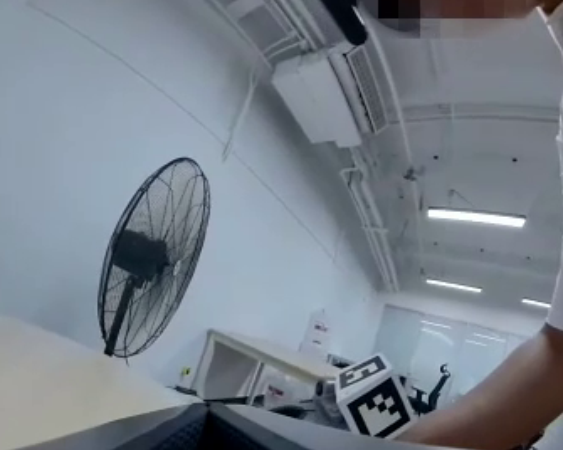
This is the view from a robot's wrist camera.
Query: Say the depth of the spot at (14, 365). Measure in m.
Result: 0.232 m
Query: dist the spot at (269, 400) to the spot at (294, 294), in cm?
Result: 133.6 cm
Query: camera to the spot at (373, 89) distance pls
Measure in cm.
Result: 225.2 cm
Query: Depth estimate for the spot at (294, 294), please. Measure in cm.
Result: 310.6 cm
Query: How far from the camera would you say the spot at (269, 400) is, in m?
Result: 2.612 m
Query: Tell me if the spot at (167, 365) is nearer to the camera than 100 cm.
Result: nope
